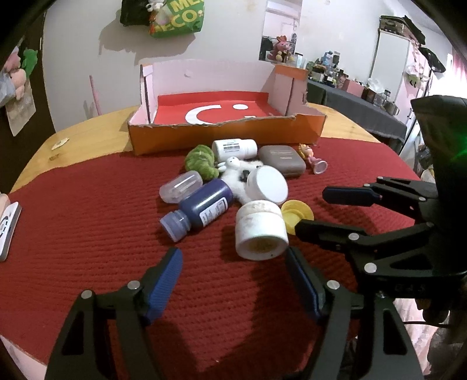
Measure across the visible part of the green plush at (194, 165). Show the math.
True size ≈ 3.2 cm
Edge pixels: (184, 168), (214, 160)
Size in pixels = sqrt((214 - 184)^2 + (168 - 160)^2) = 31 px
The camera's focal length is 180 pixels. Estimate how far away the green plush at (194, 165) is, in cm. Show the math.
Depth = focal length * true size / size in pixels = 180 * 3.2 / 31 = 18.6 cm
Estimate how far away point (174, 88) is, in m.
0.328
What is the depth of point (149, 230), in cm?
14.3
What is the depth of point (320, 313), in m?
0.055
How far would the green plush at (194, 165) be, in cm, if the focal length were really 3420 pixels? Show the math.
Depth = focal length * true size / size in pixels = 3420 * 3.2 / 31 = 353.0 cm
